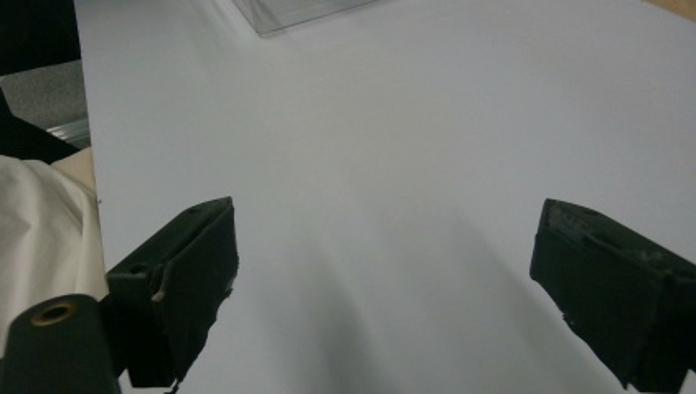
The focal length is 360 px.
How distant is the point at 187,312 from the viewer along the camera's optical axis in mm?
69

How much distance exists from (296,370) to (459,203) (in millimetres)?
128

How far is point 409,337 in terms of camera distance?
6.69 inches

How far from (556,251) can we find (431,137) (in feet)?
0.560

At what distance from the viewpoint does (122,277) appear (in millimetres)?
60

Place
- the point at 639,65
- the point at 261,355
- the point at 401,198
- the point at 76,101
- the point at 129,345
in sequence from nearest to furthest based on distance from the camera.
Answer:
1. the point at 129,345
2. the point at 261,355
3. the point at 401,198
4. the point at 639,65
5. the point at 76,101

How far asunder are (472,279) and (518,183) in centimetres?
7.4

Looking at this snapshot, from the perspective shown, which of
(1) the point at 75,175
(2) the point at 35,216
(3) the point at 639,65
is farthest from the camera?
(1) the point at 75,175

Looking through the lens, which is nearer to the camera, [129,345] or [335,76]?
[129,345]

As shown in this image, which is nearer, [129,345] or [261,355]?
[129,345]

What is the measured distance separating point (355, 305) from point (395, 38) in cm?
24.5

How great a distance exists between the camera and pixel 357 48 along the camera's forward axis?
31.4cm

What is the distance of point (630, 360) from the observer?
67mm

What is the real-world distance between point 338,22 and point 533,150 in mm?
218

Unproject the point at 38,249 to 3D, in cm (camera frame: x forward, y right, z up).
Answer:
(22.9, -19.9, -3.4)

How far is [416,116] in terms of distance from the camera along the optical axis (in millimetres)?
260

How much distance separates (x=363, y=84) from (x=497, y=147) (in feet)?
0.371

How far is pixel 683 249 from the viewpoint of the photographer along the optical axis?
0.621 ft

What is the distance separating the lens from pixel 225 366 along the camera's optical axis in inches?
6.55

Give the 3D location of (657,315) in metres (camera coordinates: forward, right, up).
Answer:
(0.062, 0.054, -0.021)

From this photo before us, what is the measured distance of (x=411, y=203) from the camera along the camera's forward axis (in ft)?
0.707

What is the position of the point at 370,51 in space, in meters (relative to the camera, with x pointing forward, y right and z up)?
(0.311, 0.019, 0.126)

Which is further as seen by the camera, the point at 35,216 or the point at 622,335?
the point at 35,216
